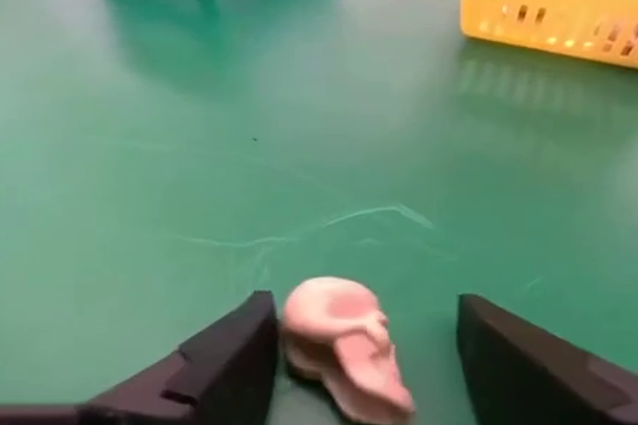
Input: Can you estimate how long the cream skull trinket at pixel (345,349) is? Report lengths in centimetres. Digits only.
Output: 3.1
